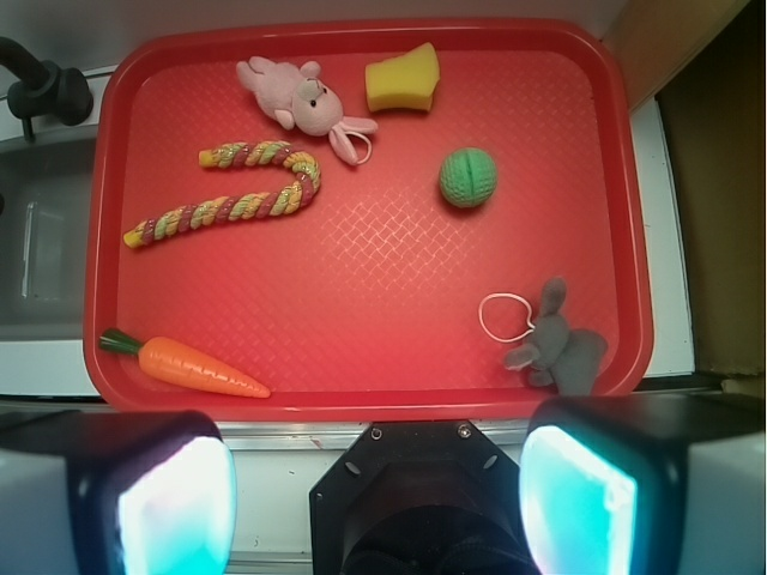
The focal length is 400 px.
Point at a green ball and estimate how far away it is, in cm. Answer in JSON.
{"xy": [467, 177], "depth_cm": 27.0}
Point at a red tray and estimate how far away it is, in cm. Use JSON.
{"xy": [360, 349], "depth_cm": 29.4}
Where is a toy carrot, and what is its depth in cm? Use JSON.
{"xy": [191, 367], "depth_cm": 28.1}
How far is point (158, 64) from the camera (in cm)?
31.9
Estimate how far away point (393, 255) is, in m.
0.300
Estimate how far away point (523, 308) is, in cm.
29.3
